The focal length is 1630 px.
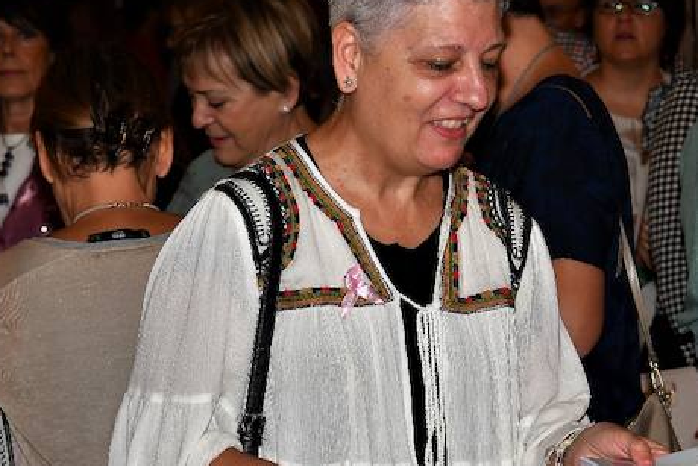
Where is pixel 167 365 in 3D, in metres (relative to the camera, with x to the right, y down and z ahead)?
(-0.27, 0.20, 2.48)

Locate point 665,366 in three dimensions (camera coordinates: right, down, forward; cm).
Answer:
(104, 44, 528)

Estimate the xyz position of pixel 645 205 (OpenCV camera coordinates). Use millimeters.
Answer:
(979, -92, 5344)

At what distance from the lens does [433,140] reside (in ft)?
8.30

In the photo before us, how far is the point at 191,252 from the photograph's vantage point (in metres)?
2.48

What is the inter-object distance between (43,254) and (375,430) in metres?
1.06

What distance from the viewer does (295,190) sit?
2533 millimetres

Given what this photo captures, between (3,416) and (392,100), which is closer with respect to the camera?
(392,100)

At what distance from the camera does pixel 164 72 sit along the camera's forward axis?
8.78 meters

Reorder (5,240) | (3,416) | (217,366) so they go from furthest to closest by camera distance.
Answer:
(5,240) → (3,416) → (217,366)

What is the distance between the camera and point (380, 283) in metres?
2.50

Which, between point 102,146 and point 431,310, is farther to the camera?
point 102,146

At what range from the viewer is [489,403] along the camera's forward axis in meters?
2.55

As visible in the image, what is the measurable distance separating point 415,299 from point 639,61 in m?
3.93

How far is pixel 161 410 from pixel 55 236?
966 millimetres

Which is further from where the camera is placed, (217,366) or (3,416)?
(3,416)

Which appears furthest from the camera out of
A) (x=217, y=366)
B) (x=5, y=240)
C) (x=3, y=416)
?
(x=5, y=240)

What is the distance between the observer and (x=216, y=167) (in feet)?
16.1

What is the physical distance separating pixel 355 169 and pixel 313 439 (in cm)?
43

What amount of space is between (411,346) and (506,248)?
0.91 ft

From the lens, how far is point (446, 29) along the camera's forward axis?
250 centimetres

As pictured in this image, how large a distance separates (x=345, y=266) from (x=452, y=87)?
32 cm

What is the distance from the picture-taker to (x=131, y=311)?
3.21m
